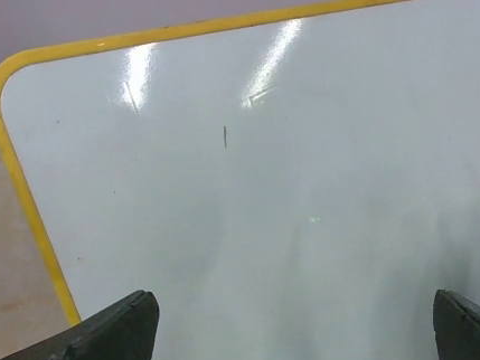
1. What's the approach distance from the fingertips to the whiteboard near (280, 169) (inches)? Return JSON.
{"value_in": 5.0}
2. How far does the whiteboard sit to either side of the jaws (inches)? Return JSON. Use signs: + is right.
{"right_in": -0.3}
